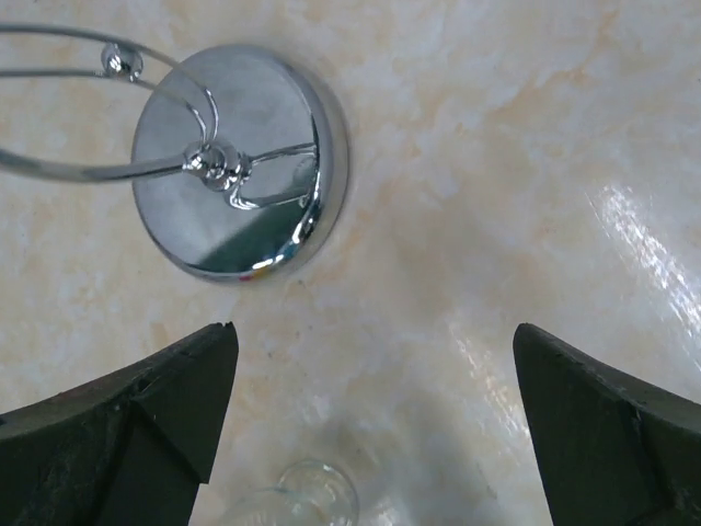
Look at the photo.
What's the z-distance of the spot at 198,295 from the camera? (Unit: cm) 33
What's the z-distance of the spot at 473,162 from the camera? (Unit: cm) 25
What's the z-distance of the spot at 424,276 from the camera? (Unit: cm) 27
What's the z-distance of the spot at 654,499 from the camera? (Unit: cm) 7
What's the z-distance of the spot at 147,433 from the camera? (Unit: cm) 9
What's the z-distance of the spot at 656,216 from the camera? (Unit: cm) 22
